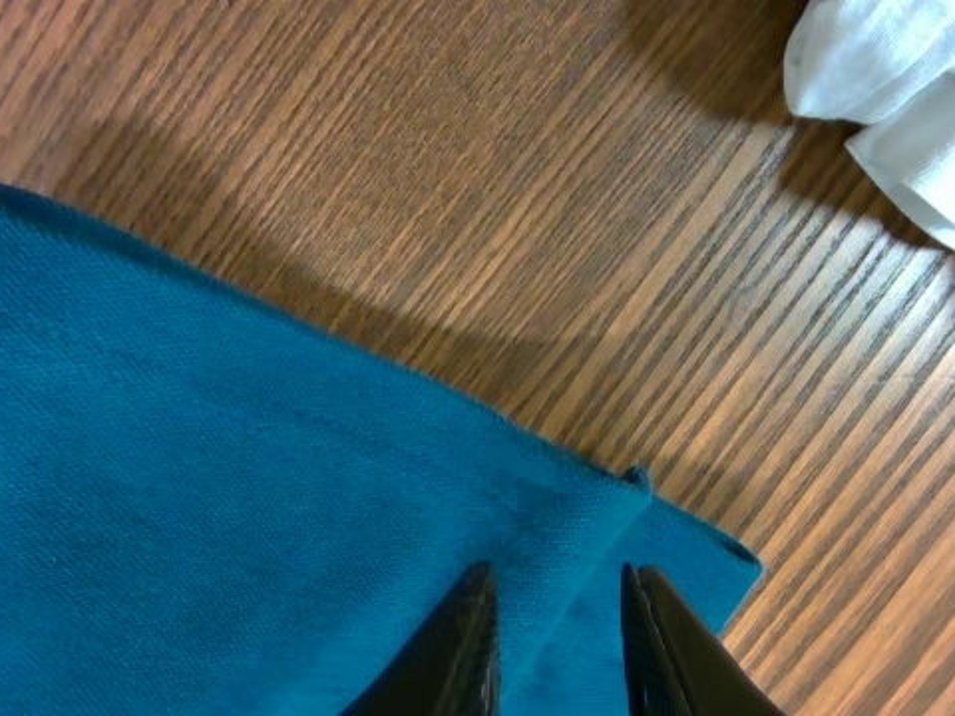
Question: Which way is the deep-blue garment seen at (229, 494) from the gripper, left or right?
Answer: Left.

Question: Does the TCP fall short of the deep-blue garment seen at (229, 494) after 0.018 metres along its heading?
Answer: Yes.

